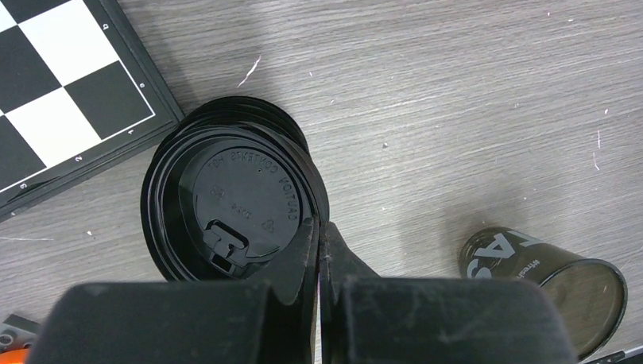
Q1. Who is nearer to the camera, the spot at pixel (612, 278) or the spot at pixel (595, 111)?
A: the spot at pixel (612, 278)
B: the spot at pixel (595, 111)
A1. A

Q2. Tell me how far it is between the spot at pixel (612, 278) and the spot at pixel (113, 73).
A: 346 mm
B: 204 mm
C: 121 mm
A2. A

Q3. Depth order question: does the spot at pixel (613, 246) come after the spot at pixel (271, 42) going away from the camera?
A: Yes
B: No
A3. A

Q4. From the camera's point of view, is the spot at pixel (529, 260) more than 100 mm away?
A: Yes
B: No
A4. A

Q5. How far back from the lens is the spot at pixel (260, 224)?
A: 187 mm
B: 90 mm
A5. A

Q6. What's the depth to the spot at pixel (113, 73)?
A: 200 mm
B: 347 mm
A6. A

